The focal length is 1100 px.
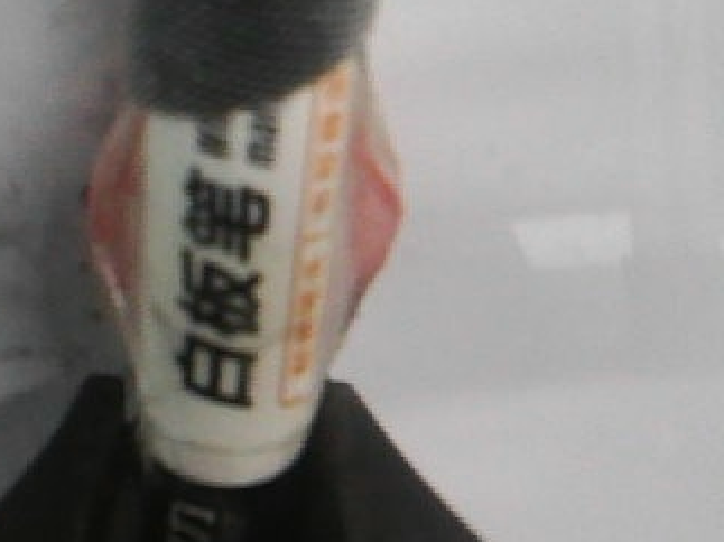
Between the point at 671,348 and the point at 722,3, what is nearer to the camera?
the point at 722,3

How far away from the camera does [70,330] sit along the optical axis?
0.12 m

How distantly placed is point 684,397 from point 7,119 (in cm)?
9.2

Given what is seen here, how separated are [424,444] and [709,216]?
45mm

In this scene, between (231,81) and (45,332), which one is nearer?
(231,81)

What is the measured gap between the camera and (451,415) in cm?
14.3

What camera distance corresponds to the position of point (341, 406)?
11.1cm

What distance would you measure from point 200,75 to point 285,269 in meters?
0.02

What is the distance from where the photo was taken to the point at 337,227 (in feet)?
0.30

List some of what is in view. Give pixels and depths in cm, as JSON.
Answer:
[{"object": "whiteboard marker", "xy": [234, 274], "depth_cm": 8.8}]

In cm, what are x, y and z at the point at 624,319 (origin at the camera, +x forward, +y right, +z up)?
(13.7, 3.1, -0.6)

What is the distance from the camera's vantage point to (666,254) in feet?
0.43

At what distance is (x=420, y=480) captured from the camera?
10.1 centimetres

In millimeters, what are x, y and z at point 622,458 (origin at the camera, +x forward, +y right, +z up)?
(154, 34, -25)

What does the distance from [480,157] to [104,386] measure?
47 mm

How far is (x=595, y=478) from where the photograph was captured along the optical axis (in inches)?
6.12

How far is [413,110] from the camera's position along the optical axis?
0.11 metres

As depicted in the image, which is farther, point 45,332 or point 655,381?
point 655,381
